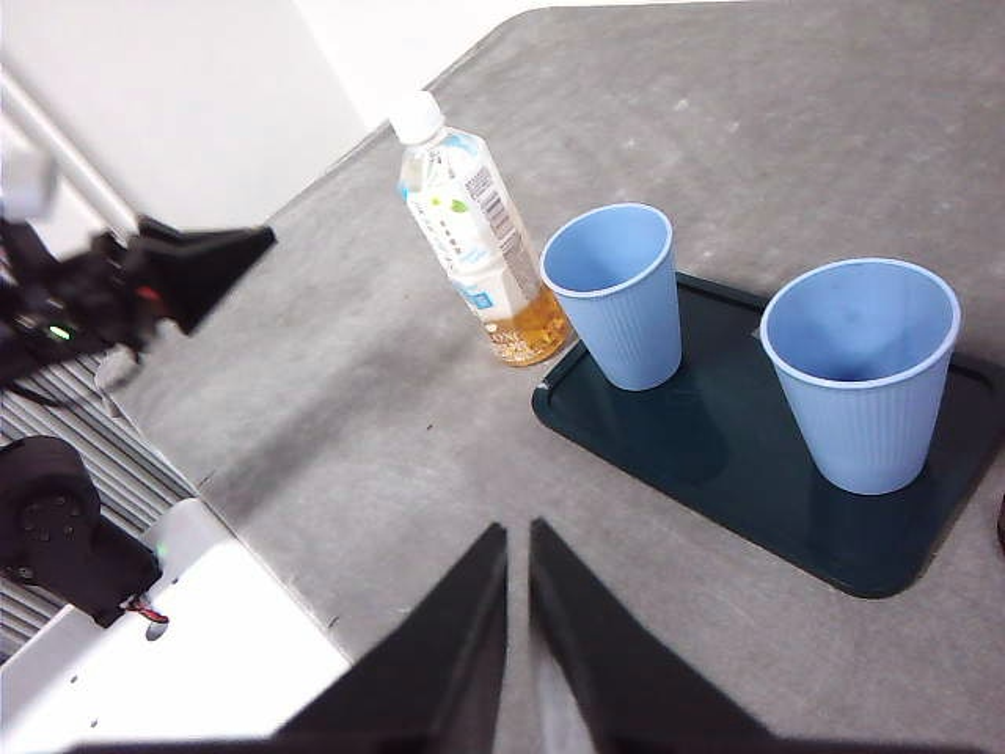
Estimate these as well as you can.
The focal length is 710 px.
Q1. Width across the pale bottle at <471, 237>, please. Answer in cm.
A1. About 6.6 centimeters, judging by the image.

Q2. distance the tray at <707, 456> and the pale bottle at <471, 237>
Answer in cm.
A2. It comes to 21.0 centimeters.

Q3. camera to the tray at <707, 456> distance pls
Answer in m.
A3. It's about 0.435 meters away.

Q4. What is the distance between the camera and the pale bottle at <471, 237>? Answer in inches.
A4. Close to 18.9 inches.

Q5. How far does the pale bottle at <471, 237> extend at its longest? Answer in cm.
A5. 20.9 centimeters or so.

